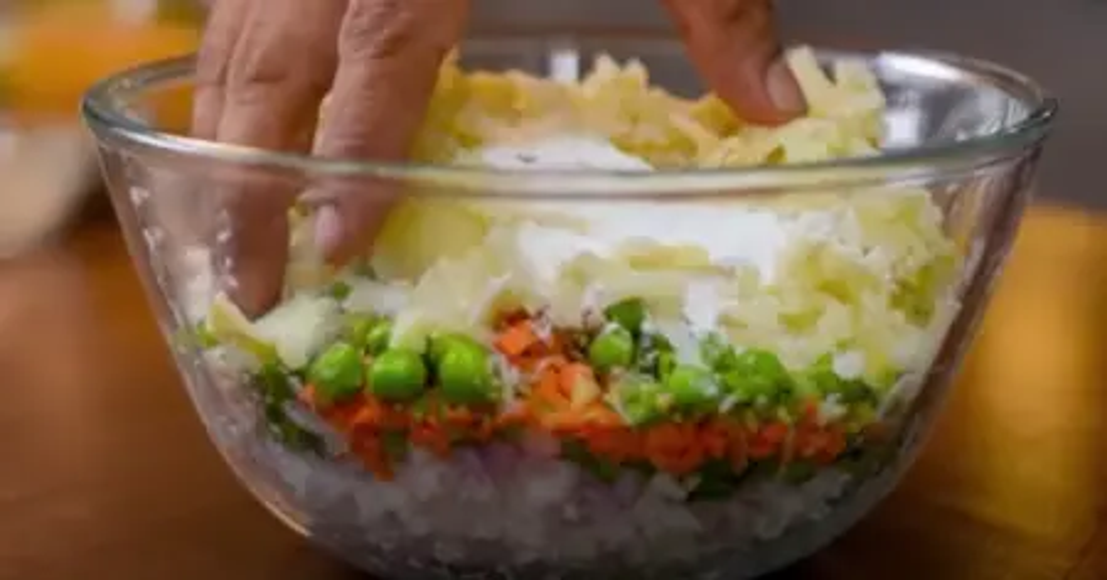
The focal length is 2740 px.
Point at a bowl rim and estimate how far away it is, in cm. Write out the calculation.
Pixel: (599, 183)
Edges: (97, 138), (1049, 131)
Size in pixels = √((1049 - 97)² + (138 - 131)²) = 952 px
True size ≈ 19.0 cm
Distance from the camera = focal length · true size / size in pixels = 2740 · 19.0 / 952 = 54.7 cm
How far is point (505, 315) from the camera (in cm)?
54.8
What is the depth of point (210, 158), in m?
0.55
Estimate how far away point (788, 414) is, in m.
0.55
